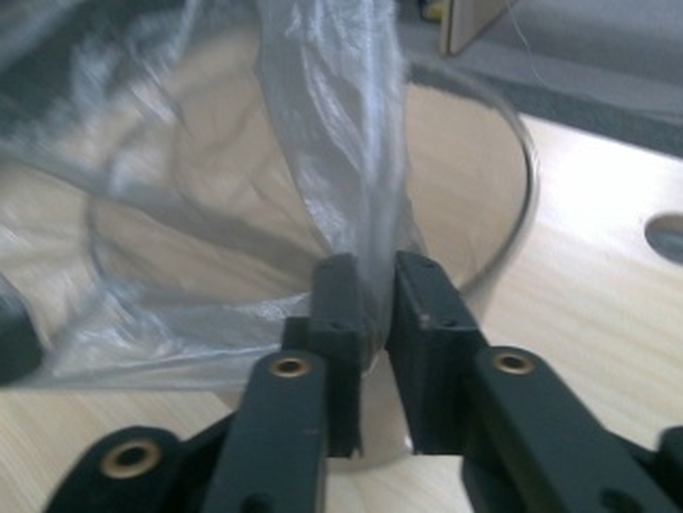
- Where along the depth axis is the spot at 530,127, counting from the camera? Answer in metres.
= 0.419
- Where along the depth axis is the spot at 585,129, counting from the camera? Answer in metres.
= 1.373
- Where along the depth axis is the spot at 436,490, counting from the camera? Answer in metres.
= 0.241
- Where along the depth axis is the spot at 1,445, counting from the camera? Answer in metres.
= 0.279
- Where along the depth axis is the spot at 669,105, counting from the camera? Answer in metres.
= 1.403
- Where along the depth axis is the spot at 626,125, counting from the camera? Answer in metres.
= 1.367
